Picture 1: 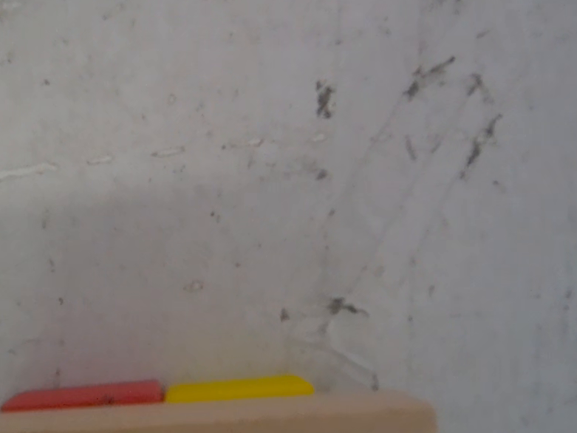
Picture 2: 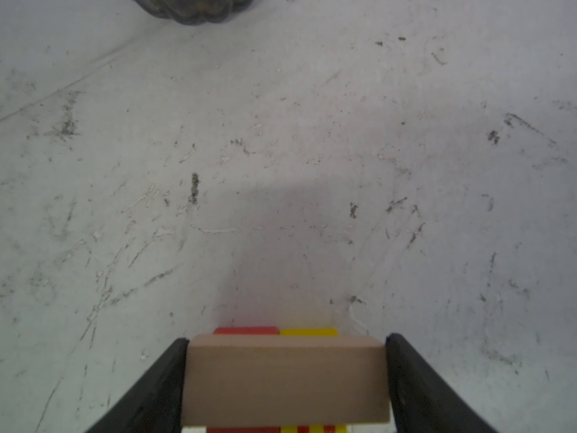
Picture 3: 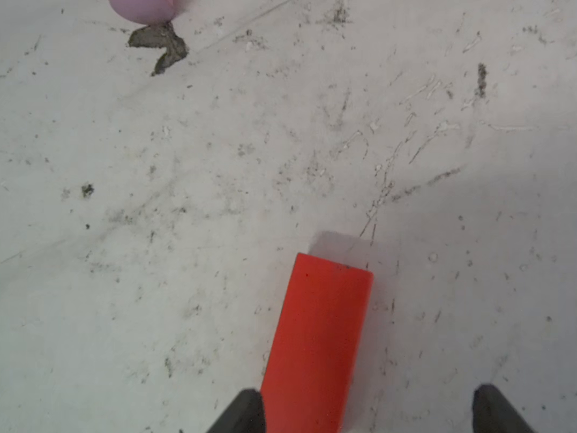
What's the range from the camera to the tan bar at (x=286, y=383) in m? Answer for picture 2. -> 0.088 metres.
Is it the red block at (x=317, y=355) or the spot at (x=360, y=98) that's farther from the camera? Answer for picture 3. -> The spot at (x=360, y=98).
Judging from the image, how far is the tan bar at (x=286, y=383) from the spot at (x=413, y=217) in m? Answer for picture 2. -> 0.099 metres.
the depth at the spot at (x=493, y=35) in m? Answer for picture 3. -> 0.144 metres.
